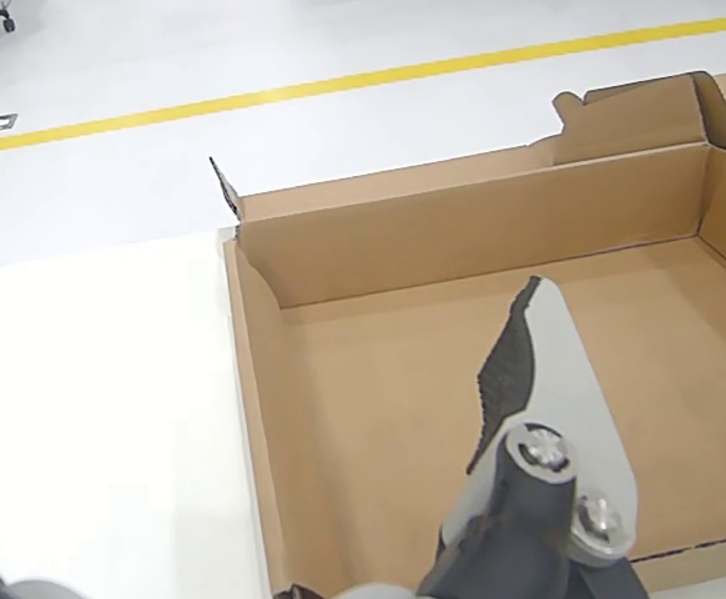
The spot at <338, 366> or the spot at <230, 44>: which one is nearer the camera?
Closer: the spot at <338, 366>

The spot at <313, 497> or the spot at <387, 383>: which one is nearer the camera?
Closer: the spot at <313, 497>

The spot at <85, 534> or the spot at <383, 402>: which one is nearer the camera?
Closer: the spot at <85, 534>

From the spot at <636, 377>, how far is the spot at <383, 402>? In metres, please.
I'd say 0.138 m.

